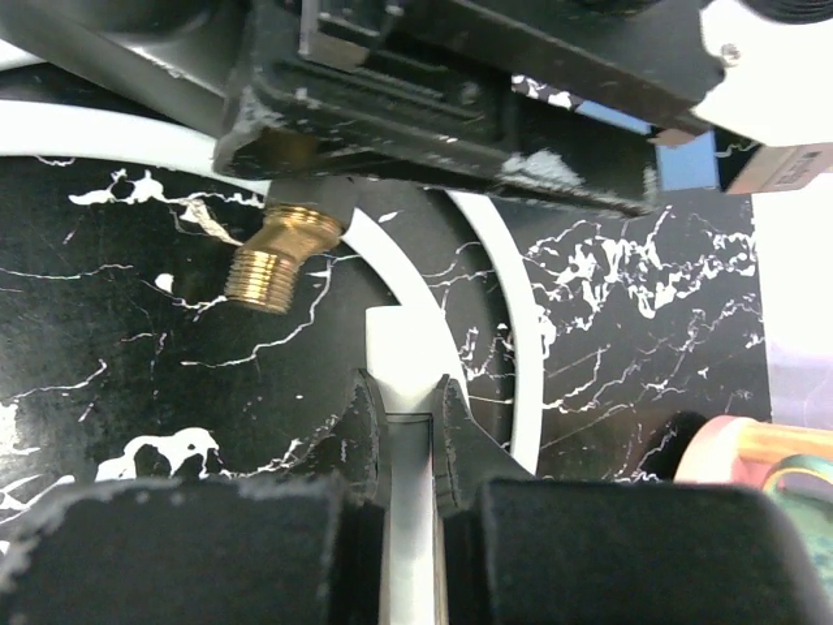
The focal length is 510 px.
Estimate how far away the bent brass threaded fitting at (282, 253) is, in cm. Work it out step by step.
Physical size ~ 3.5 cm
Endpoints: (245, 304), (313, 211)
Size in pixels = sqrt((313 - 245)**2 + (304 - 211)**2) = 115 px
Distance = focal length * physical size / size in pixels = 510 * 3.5 / 115 = 15.5 cm
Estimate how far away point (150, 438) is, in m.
0.166
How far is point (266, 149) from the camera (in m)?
0.127
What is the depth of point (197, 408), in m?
0.175
